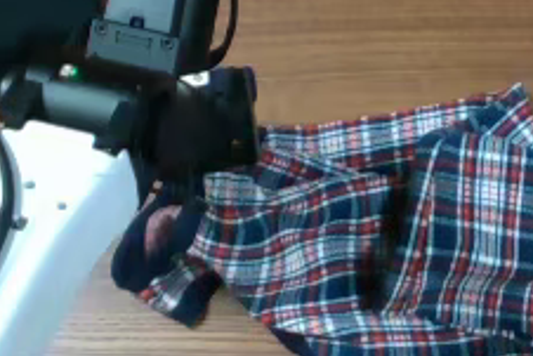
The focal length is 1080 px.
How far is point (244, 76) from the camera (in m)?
0.71
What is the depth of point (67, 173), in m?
0.50
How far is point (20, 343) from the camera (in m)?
0.46
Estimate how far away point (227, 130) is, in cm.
71.2
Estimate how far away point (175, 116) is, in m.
0.56
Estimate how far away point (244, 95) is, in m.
0.71
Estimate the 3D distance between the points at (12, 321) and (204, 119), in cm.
23.9
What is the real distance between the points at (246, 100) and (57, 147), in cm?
21.7
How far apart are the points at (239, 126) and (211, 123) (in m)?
0.03
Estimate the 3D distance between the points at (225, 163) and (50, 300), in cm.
24.4
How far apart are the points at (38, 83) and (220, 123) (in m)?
0.19
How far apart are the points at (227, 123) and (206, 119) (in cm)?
4.0
